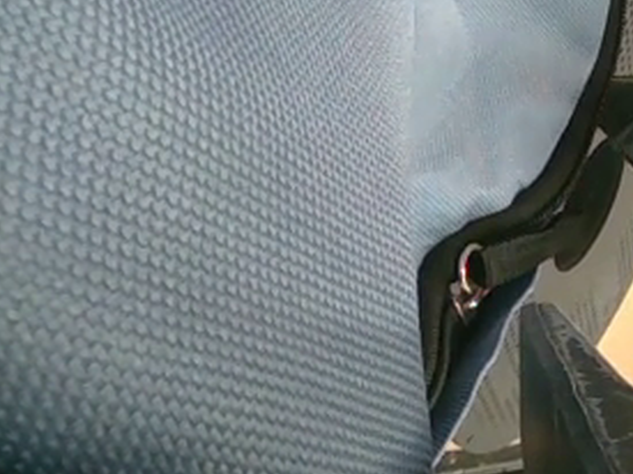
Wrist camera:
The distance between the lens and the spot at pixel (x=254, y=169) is 10.0 cm.
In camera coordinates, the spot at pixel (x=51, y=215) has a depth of 8.3 cm.
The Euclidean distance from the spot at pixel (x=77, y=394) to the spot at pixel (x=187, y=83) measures 3.0 cm.
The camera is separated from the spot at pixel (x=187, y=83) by 9.5 cm.
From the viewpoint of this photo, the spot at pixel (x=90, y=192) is 8.6 cm away.
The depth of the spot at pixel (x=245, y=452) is 9.7 cm.
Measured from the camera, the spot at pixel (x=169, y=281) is 9.0 cm away.
